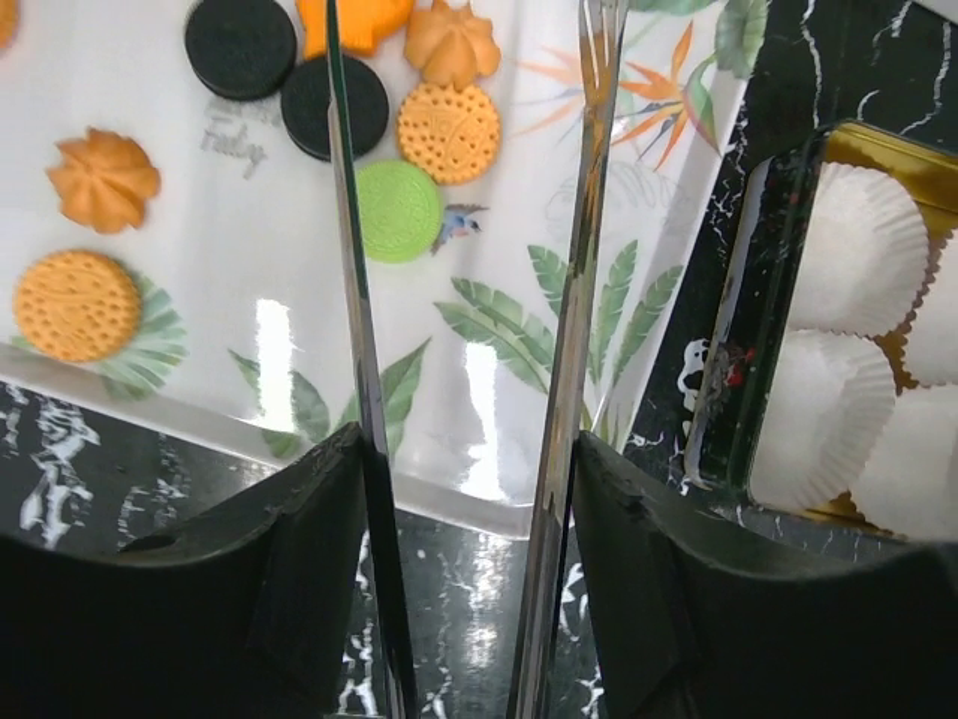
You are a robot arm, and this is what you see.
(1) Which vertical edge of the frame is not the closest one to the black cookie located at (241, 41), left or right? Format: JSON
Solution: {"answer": "right"}
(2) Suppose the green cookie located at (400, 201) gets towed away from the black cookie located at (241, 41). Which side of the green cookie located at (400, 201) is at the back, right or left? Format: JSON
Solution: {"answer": "left"}
